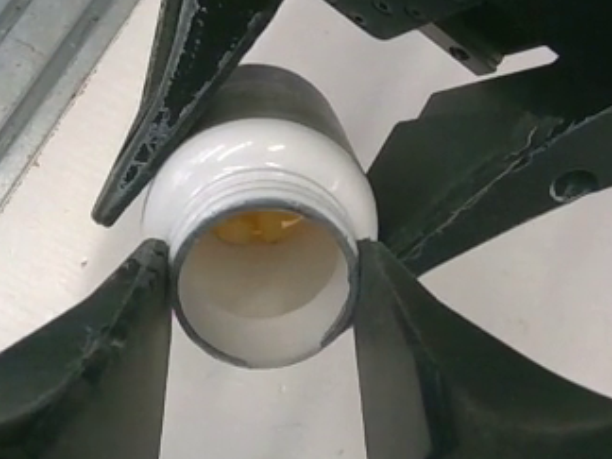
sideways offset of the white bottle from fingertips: 0.1 centimeters to the left.
